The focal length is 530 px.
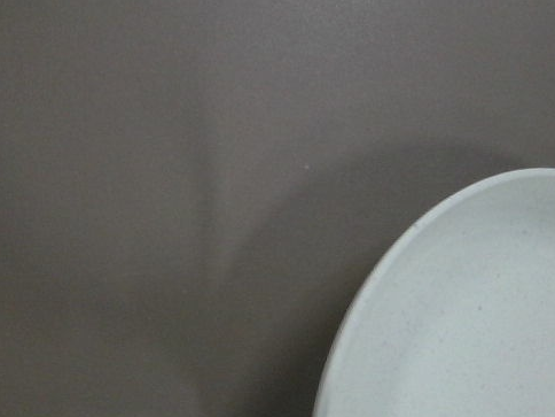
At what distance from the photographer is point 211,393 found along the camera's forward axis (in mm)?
183

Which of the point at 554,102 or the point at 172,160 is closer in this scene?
the point at 172,160

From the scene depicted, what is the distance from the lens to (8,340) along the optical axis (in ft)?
0.551

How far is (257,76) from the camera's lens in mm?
198

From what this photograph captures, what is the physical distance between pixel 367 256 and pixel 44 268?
114 mm

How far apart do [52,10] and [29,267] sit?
0.087m

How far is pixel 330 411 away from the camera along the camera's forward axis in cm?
17.2

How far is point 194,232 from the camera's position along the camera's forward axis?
18.6 centimetres

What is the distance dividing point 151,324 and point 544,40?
0.203m

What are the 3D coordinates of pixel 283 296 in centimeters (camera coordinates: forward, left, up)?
(19.2, -0.2, -3.2)

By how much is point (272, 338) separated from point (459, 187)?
97 millimetres

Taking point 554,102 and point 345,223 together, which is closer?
point 345,223

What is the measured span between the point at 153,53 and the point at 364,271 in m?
0.111

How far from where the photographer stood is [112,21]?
18.6cm

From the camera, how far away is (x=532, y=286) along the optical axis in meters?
0.208

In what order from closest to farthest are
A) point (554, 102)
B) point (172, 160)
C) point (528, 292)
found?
point (172, 160)
point (528, 292)
point (554, 102)

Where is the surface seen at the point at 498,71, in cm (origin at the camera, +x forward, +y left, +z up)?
(22.6, -9.4, 5.8)

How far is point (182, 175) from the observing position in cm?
18.7

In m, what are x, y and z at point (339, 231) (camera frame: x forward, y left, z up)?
(0.201, -0.023, -0.009)

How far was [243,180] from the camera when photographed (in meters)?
0.193

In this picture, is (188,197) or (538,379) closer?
(188,197)

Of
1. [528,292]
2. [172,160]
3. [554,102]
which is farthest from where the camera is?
[554,102]

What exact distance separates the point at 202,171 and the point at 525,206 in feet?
0.390
